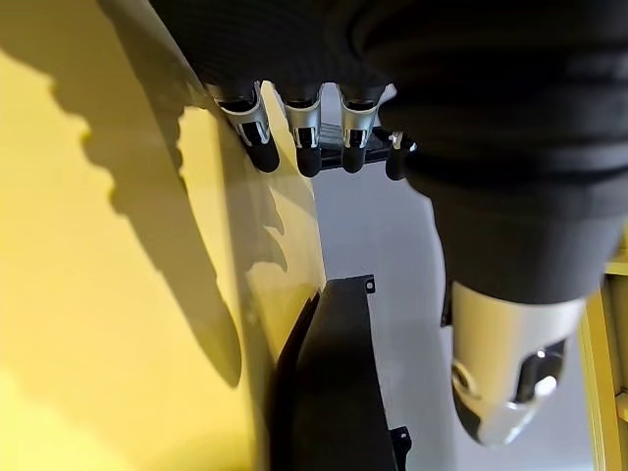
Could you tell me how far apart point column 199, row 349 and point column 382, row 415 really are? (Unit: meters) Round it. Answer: 0.07 m.
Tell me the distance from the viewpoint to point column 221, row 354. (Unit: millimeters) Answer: 89 mm.
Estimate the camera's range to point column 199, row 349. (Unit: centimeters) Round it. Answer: 8 cm.
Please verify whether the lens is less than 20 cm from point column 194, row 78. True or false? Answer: True.
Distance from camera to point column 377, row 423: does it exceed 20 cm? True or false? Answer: False.
